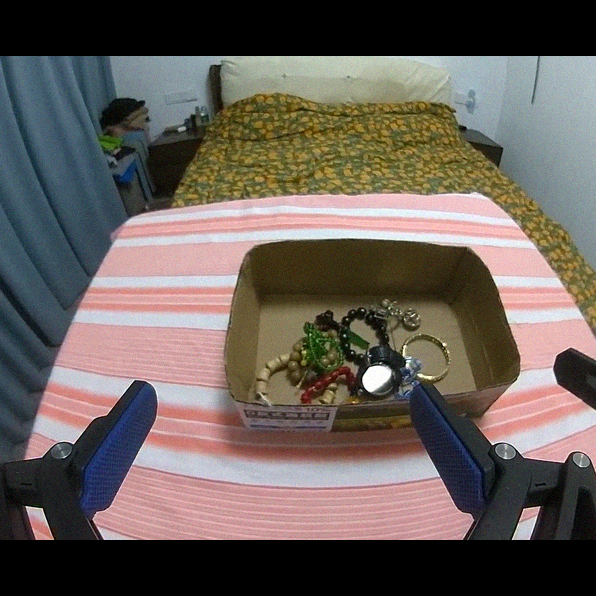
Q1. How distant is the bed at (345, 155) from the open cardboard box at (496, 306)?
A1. Around 1.38 m

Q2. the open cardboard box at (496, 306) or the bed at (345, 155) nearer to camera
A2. The open cardboard box

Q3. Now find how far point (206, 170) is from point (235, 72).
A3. Around 0.91 m

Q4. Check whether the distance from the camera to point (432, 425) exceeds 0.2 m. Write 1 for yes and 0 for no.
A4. 0

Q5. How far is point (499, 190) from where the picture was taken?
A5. Around 1.27 m

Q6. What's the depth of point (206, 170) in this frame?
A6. Around 1.39 m

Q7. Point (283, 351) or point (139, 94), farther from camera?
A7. Point (139, 94)

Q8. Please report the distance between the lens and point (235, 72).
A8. Around 1.65 m

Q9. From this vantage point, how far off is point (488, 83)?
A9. Around 1.76 m

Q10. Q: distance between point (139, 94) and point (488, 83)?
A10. Around 2.81 m

